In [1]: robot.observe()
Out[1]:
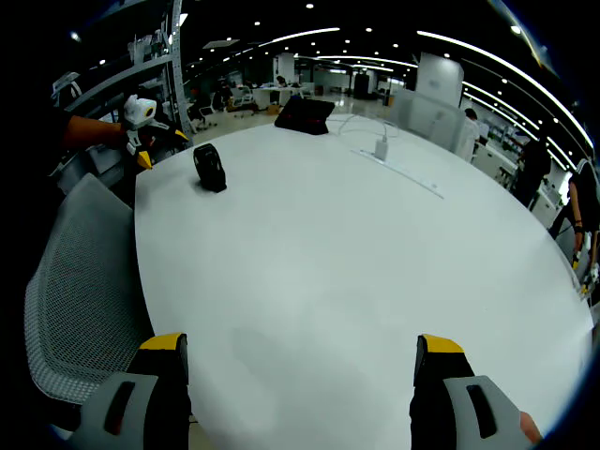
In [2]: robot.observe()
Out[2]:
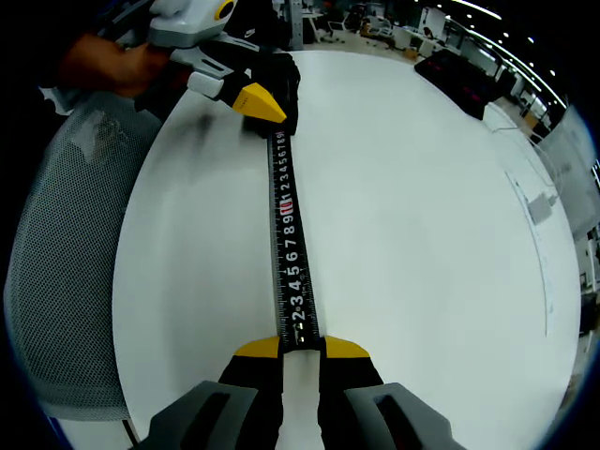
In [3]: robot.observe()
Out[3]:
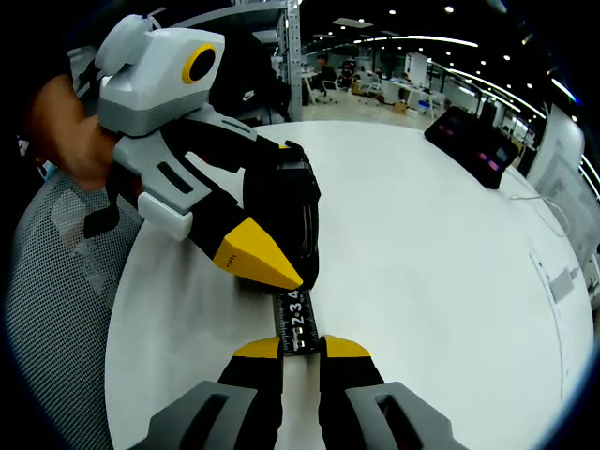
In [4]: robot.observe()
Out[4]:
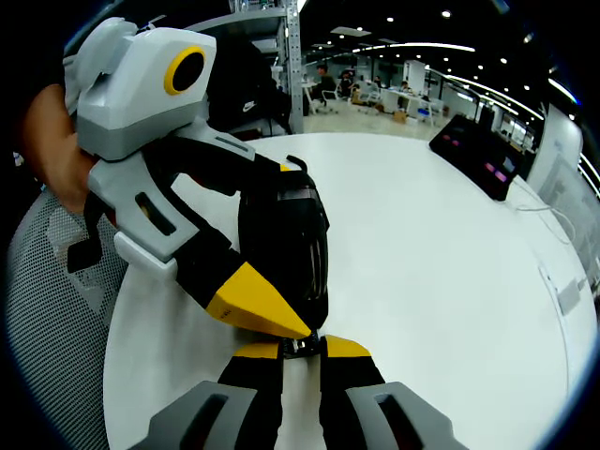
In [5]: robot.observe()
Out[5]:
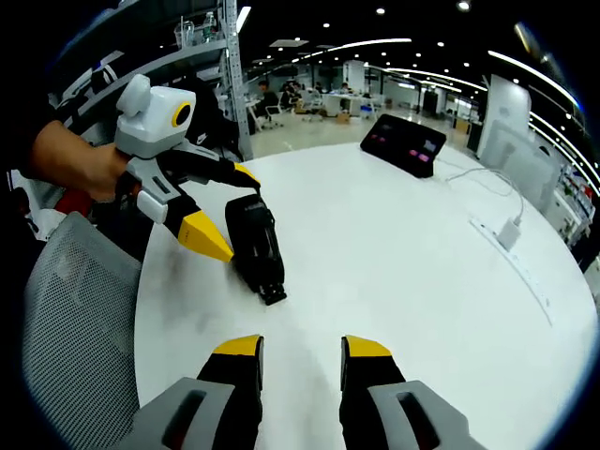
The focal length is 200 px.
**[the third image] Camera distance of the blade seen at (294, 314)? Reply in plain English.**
The camera is 5.1 in from the blade seen at (294, 314).

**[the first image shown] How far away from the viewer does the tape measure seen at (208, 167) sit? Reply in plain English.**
13.4 in, roughly.

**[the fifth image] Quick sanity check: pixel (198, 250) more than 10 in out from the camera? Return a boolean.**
false

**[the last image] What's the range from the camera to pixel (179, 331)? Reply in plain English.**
The depth is 6.8 in.

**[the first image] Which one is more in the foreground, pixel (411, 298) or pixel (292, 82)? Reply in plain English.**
That's pixel (411, 298).

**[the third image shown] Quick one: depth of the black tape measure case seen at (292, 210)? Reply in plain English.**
Around 4.7 in.

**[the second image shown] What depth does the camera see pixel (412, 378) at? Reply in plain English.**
Looks like 4.3 in.

